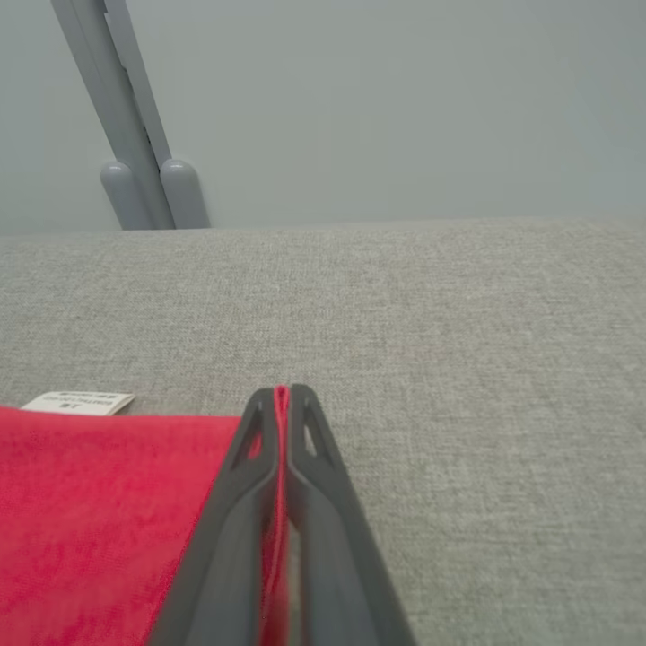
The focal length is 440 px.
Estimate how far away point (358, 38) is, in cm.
36.4
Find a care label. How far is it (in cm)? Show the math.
Position in the image: (78, 404)
Edges: (27, 403), (130, 403)
Size in pixels = 130 - 27 = 103 px
Physical size ≈ 3.2 cm
Depth = focal length × physical size / size in pixels = 440 × 3.2 / 103 = 13.7 cm
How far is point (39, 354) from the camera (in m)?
0.150
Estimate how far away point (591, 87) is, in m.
0.370
